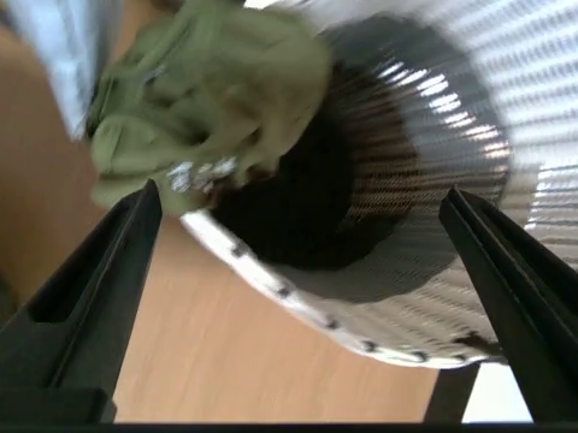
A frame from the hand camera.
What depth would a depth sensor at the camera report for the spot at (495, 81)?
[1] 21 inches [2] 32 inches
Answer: [1] 21 inches
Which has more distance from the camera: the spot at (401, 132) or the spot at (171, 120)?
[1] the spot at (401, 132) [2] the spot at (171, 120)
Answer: [1] the spot at (401, 132)
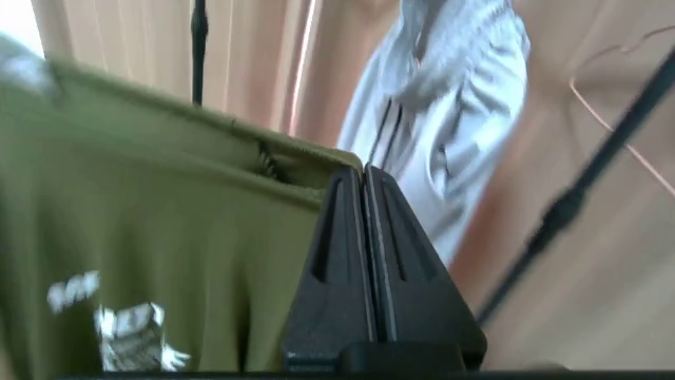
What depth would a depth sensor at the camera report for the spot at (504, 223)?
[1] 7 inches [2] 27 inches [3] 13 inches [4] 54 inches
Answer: [2] 27 inches
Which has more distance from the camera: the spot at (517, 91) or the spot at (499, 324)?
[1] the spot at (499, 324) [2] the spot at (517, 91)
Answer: [1] the spot at (499, 324)
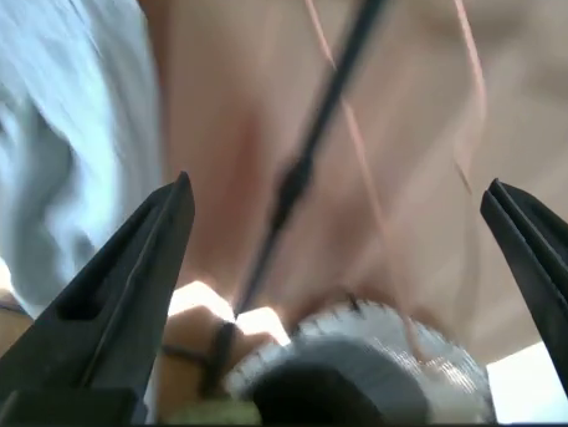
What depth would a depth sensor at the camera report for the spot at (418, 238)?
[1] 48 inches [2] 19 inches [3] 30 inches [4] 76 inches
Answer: [3] 30 inches
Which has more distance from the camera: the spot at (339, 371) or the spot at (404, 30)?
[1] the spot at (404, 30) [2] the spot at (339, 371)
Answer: [2] the spot at (339, 371)
